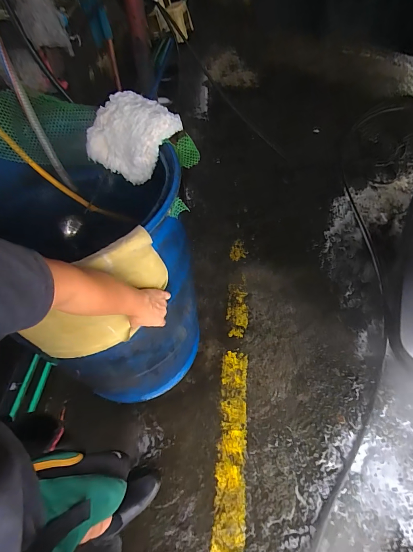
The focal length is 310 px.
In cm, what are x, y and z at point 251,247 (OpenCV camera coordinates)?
(24.7, -15.5, 170.9)

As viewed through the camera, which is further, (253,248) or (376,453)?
(253,248)

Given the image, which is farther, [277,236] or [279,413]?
[277,236]

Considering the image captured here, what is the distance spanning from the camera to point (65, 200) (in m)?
0.914

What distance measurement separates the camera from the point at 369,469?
1.158m

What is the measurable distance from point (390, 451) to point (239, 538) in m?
0.624

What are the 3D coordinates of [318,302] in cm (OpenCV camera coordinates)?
(53.8, 12.4, 151.8)

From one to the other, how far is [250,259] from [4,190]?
114.0cm

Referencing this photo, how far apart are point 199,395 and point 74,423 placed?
0.501 meters

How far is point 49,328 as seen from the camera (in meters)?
0.665

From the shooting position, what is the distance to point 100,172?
3.099 feet

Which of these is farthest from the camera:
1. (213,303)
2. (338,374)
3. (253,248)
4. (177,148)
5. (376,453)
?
(253,248)

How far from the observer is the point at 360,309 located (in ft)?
4.837

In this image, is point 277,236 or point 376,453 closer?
point 376,453

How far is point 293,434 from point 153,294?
2.943 ft

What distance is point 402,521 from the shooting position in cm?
108.1

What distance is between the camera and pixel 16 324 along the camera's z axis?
0.342 metres

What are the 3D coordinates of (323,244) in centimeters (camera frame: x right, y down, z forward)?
(63.2, -17.1, 169.5)

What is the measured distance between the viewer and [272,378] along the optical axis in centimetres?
133.8

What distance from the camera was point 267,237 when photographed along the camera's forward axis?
174.8 centimetres

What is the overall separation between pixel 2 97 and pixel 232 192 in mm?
1278

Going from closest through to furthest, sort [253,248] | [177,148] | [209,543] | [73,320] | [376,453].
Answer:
[73,320], [177,148], [209,543], [376,453], [253,248]

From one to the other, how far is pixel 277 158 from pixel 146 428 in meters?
1.577
